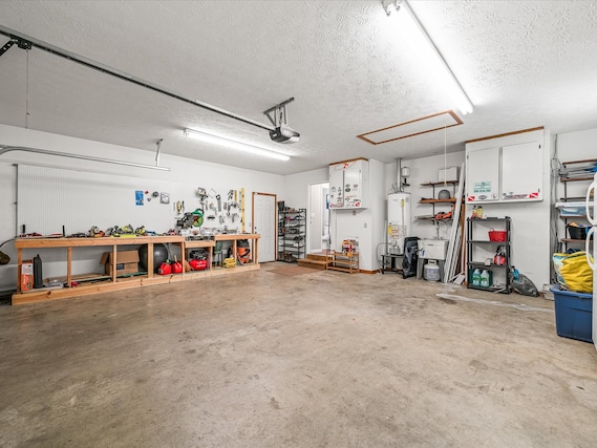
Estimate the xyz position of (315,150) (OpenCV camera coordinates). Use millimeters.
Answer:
(366, -1685, 6218)

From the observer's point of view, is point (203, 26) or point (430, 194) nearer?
point (203, 26)

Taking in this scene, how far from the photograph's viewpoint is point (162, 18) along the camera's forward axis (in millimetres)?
2163

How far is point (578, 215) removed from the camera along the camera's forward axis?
490 cm

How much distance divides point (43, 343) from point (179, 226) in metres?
4.15

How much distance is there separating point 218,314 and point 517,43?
4435 mm

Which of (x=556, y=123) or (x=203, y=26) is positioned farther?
(x=556, y=123)

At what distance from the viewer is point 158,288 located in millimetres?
5162

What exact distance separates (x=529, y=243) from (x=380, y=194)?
321 cm

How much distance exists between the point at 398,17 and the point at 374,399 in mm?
2935

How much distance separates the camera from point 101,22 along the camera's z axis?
2.19m

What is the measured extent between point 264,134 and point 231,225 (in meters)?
3.60

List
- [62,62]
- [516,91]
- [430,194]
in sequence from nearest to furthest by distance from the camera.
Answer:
[62,62] < [516,91] < [430,194]

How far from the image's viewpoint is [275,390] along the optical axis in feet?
6.66

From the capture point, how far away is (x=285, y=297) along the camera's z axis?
4.61 metres

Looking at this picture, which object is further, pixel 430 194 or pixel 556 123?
pixel 430 194

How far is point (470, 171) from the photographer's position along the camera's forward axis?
18.7 ft

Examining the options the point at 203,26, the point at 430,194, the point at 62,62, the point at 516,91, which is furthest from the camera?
the point at 430,194

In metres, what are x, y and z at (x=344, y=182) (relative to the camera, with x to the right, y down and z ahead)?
(1.21, -1.13, 7.31)

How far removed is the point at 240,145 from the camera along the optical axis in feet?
18.1

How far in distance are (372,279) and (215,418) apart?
5.09 meters

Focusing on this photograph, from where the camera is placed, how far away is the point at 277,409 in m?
1.83

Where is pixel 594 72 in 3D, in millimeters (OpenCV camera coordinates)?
(3246, -1665, 3146)
